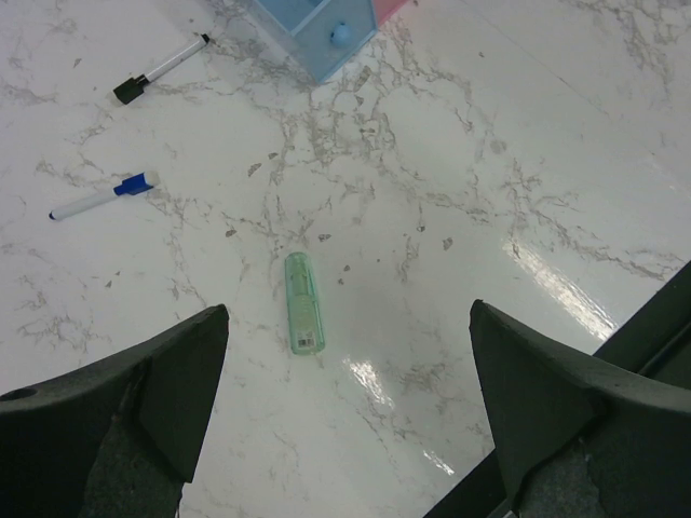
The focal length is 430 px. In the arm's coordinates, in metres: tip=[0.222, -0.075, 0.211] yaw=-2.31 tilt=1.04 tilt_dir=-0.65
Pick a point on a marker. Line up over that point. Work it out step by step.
Marker: at (131, 89)
Going straight down, the gripper lands at: (390, 321)
Offset right in the picture ≈ -0.239 m
Offset up in the picture ≈ 0.219 m
Picture right, in the arm's axes = (cos(yaw), sin(yaw)) = (cos(-2.31), sin(-2.31)) = (-0.674, -0.739)
Picture up, in the arm's axes = (-sin(yaw), cos(yaw)) = (0.739, -0.674)
Move = offset right × picture right + offset up × picture up = -0.239 × (-0.674, -0.739) + 0.219 × (0.739, -0.674) = (0.323, 0.029) m
New position = tip + move = (0.222, -0.075) + (0.323, 0.029) = (0.545, -0.046) m
Distance to move = √(0.323² + 0.029²) = 0.324 m
Lined up before moving (within 0.02 m)? 0.324 ≥ 0.02, so no
